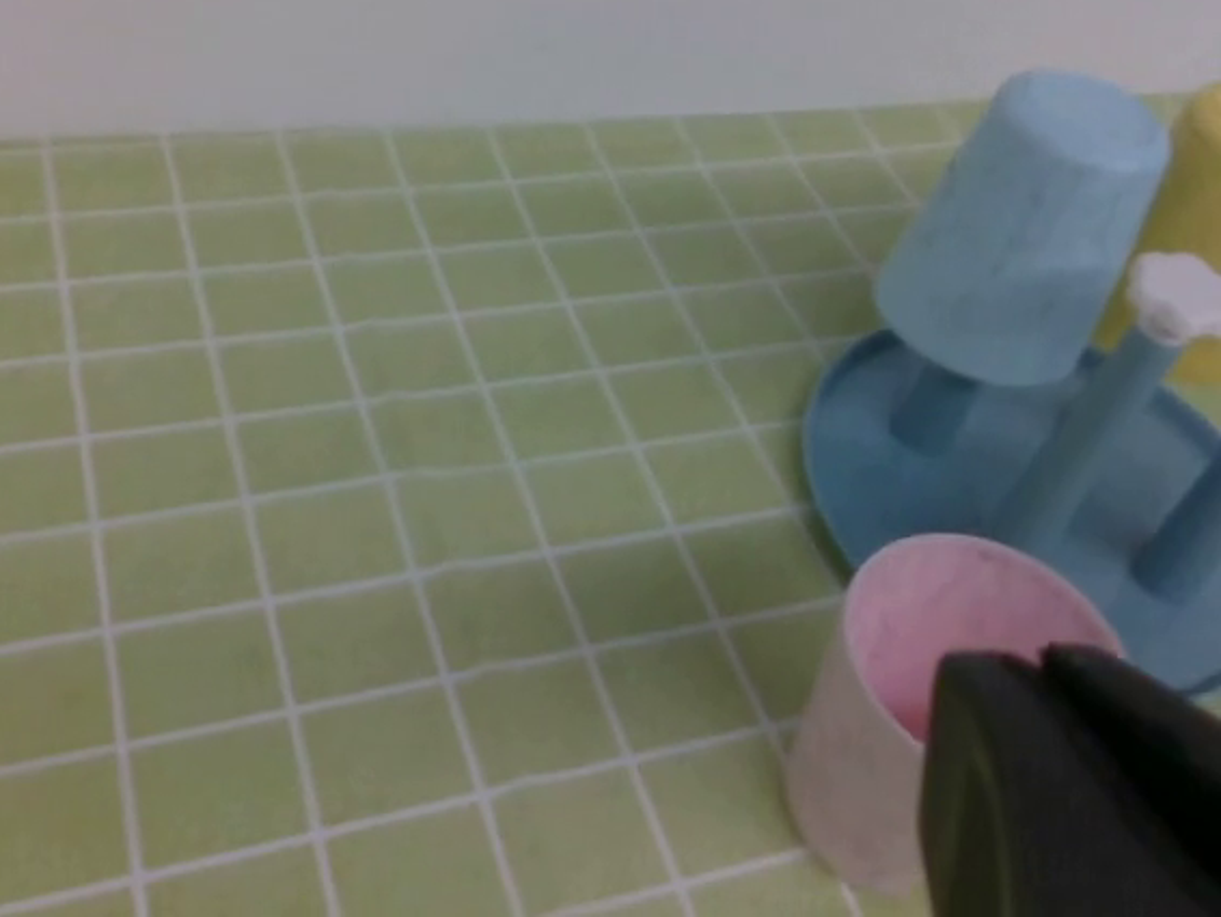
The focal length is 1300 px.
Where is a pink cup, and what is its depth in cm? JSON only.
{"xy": [935, 594], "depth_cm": 38.4}
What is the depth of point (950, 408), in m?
0.511
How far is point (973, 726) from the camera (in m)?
0.102
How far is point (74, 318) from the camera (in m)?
0.521
